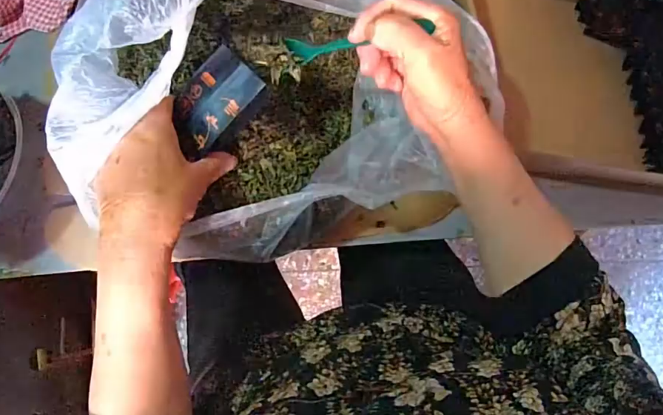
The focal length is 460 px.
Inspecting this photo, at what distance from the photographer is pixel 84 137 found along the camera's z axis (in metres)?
0.285

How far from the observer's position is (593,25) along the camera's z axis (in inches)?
20.34

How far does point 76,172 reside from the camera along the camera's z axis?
0.290m

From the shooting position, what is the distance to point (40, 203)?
0.428 m

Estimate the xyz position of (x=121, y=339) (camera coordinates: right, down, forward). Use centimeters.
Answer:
(-13.5, 8.3, 26.2)

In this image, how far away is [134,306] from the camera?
0.866 feet

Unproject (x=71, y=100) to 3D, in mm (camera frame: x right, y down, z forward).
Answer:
(-171, -79, 265)

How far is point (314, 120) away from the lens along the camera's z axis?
426 mm

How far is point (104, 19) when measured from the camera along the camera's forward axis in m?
0.240

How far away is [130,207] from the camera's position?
27.1 cm

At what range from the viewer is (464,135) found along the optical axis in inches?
11.69

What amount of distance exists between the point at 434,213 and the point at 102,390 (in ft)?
1.136

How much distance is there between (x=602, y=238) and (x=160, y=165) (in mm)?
1142

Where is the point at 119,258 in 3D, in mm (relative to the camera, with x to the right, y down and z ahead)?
(-134, 30, 264)
